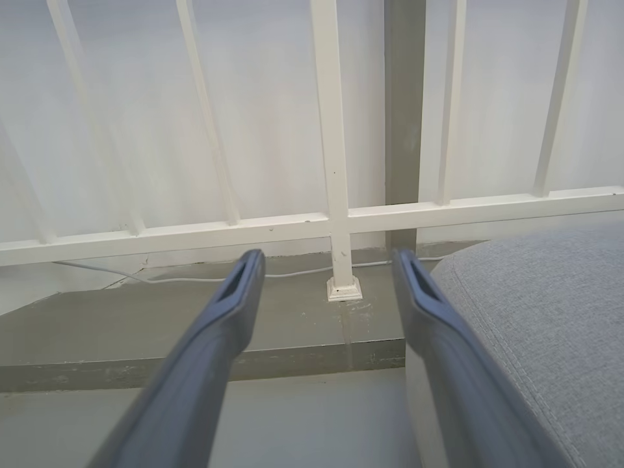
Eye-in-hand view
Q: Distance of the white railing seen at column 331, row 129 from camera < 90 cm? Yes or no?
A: Yes.
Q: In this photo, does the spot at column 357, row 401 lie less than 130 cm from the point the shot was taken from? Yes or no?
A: Yes.
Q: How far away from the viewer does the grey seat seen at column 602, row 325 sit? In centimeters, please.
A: 20.6
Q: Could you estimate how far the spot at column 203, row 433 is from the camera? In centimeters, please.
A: 6.5
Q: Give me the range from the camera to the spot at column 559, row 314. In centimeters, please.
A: 22.5
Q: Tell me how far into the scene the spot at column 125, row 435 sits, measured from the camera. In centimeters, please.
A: 5.4
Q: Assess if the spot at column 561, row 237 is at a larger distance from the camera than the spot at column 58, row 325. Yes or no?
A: No.
